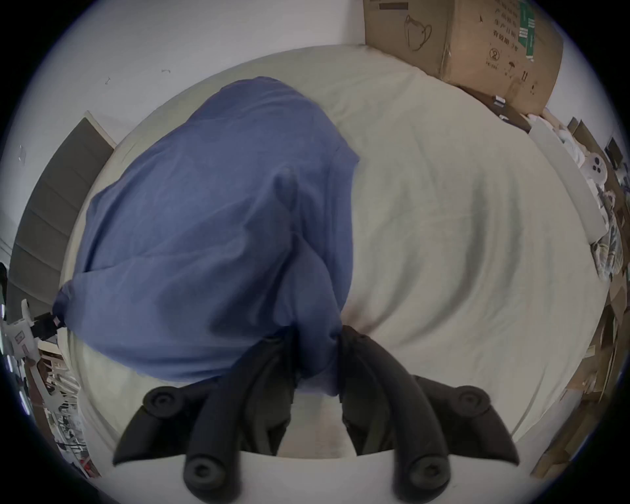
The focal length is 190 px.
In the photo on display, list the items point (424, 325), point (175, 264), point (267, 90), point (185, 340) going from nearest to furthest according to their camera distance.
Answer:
point (424, 325), point (185, 340), point (175, 264), point (267, 90)

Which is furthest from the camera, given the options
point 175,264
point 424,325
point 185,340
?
point 175,264

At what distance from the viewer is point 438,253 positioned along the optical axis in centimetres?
10.8

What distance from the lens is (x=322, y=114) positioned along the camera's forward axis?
0.178m

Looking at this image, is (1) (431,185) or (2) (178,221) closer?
(1) (431,185)

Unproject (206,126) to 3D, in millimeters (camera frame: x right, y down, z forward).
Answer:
(-165, -192, 210)

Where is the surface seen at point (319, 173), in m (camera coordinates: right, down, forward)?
(0.004, -0.066, 0.148)

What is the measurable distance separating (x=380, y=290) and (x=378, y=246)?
29 mm

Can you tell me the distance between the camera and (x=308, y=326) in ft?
0.335

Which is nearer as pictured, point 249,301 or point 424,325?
point 424,325

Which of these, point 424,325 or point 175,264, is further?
point 175,264

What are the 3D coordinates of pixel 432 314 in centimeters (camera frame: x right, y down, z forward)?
(7.3, 3.8, 9.6)

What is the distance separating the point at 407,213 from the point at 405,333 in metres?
0.082

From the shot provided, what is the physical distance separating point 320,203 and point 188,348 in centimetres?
16.1

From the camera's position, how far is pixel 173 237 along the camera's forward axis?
0.158m

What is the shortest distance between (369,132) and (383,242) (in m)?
0.123

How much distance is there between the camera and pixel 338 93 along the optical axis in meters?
0.199

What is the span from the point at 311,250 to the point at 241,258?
5.3 centimetres

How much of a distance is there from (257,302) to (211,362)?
66 mm

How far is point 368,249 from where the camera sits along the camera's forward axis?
11.6cm

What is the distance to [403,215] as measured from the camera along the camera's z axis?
0.122 m

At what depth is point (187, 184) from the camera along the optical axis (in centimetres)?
17.6

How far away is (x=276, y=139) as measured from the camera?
174mm
